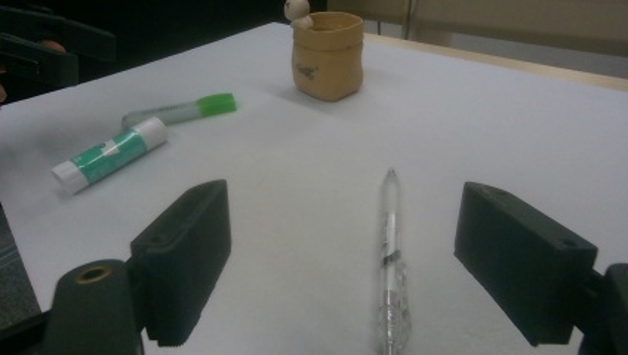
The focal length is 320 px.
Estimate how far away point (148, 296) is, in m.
0.065
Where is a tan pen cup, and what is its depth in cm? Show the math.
Pixel: (328, 56)
Edge pixels: (292, 55), (360, 57)
Apparent size = sqrt((360 - 292)^2 + (57 - 55)^2) = 68 px
Actual size: about 7.6 cm
Depth = focal length * actual size / apparent size = 320 * 7.6 / 68 = 35.8 cm
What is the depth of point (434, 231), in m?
0.215
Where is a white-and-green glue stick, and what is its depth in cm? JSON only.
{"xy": [110, 154], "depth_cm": 27.8}
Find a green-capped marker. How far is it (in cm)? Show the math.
Pixel: (178, 110)
Edge pixels: (121, 125), (234, 100)
Apparent size = sqrt((234 - 121)^2 + (125 - 100)^2) = 116 px
Actual size: about 12.4 cm
Depth = focal length * actual size / apparent size = 320 * 12.4 / 116 = 34.2 cm
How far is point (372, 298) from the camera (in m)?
0.181
